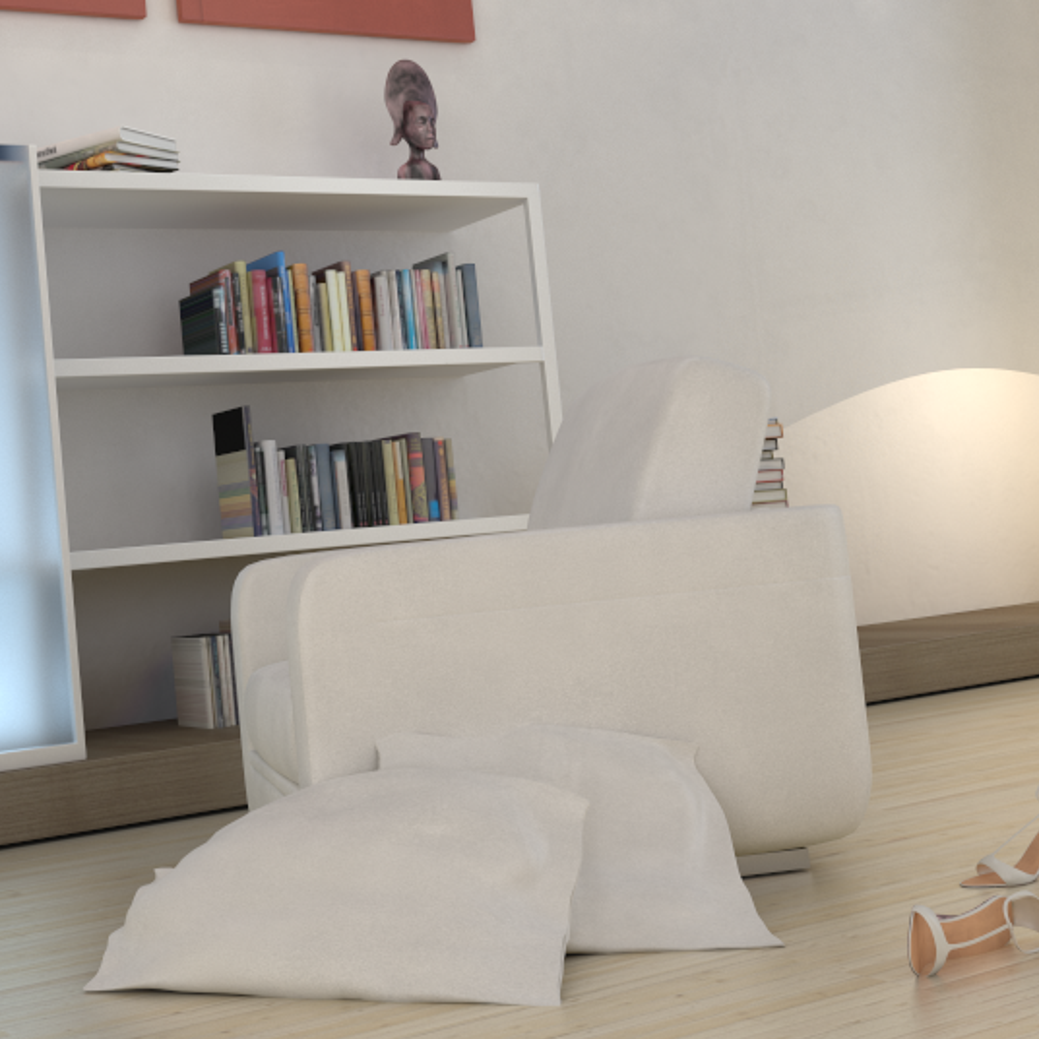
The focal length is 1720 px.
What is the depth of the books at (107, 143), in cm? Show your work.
Opposite edges: (37, 151), (178, 151)
Real size: about 37.0 cm
Size in the image = 178 - 37 = 141 px
Distance = focal length * real size / size in the image = 1720 * 37.0 / 141 = 451.3 cm
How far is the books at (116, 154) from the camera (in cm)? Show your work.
Opposite edges: (37, 154), (178, 156)
Real size: about 36.8 cm
Size in the image = sqrt((178 - 37)^2 + (156 - 154)^2) = 141 px
Distance = focal length * real size / size in the image = 1720 * 36.8 / 141 = 448.9 cm
